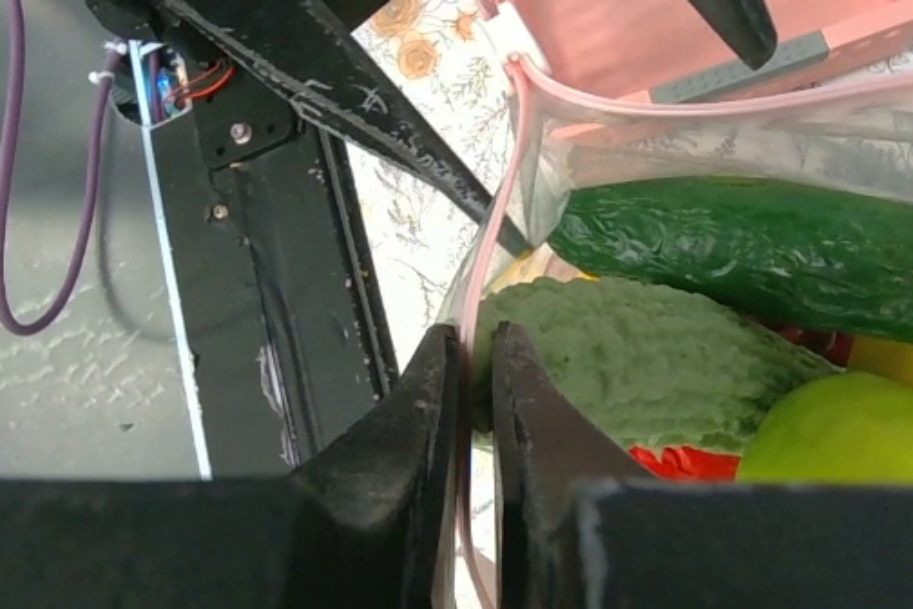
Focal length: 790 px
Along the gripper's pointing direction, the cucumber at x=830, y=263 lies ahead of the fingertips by 2.7 cm.
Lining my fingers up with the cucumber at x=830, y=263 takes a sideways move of 7.9 cm to the right.
